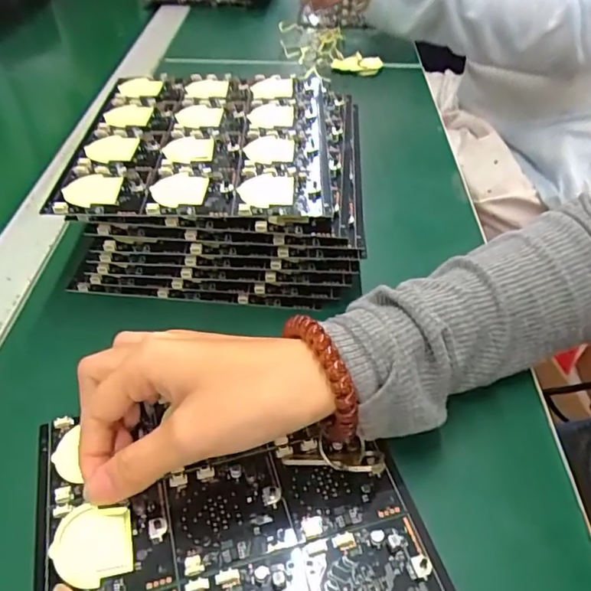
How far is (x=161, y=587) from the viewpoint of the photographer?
21.6 cm

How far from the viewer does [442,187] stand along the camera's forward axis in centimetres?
43.0

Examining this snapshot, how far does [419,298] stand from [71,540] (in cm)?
18.1

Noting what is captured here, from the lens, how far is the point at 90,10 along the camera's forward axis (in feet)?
3.90

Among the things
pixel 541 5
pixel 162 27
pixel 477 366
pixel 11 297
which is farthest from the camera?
pixel 162 27

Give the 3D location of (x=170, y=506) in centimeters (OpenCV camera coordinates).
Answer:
(-5.5, 9.3, 23.9)

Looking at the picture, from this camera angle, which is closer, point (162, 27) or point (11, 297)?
point (11, 297)

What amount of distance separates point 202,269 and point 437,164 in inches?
9.64

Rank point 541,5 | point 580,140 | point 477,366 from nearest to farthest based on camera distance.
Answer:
point 477,366 < point 541,5 < point 580,140

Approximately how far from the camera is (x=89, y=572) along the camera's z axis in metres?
0.22

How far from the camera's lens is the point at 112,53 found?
1.36 m

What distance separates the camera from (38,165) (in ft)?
4.43

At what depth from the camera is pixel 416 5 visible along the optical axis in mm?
610

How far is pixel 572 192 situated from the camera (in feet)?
2.30

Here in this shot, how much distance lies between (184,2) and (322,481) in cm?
77.1

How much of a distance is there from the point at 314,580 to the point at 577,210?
0.24 m

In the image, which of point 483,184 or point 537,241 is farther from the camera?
point 483,184

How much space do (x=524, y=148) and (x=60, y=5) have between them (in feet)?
3.41

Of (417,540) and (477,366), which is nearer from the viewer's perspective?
(417,540)

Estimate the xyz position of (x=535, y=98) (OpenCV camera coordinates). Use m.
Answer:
(0.332, -0.273, 0.749)

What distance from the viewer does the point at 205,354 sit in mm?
223

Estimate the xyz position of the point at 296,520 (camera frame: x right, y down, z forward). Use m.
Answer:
(0.000, 0.098, 0.235)

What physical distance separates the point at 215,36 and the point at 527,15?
1.245 feet
